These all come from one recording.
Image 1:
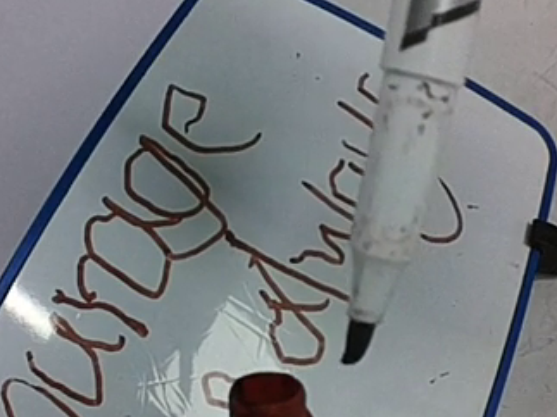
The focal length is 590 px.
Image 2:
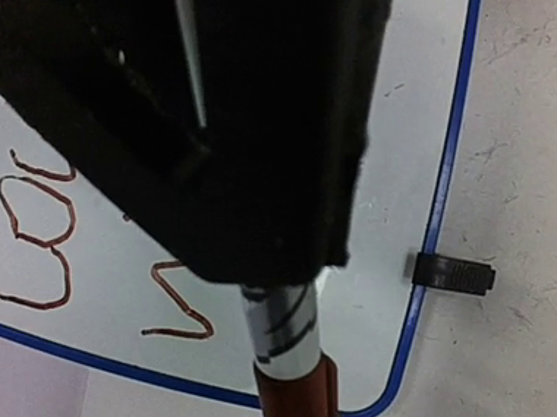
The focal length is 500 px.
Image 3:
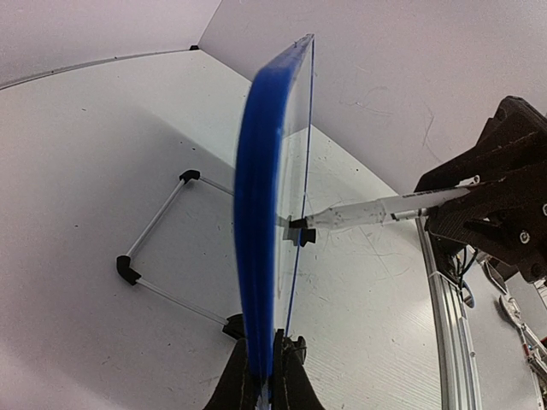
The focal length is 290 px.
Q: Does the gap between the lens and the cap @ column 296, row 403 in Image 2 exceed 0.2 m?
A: no
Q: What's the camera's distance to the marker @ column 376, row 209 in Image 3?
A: The marker @ column 376, row 209 in Image 3 sits about 0.104 m away.
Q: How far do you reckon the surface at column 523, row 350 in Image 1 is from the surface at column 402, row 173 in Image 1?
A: Just about 0.250 m.
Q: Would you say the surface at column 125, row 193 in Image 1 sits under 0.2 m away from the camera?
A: no
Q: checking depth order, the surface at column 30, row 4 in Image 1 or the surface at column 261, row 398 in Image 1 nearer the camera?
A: Going with the surface at column 261, row 398 in Image 1.
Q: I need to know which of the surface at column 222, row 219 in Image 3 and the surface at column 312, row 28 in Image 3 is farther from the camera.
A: The surface at column 312, row 28 in Image 3 is further.
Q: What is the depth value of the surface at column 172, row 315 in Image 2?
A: Close to 0.199 m.
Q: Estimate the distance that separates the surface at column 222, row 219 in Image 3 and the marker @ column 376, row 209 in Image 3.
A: Around 0.235 m.
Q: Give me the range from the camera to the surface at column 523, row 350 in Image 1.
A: Roughly 0.274 m.
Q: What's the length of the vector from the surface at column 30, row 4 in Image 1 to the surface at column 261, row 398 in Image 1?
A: Approximately 0.588 m.
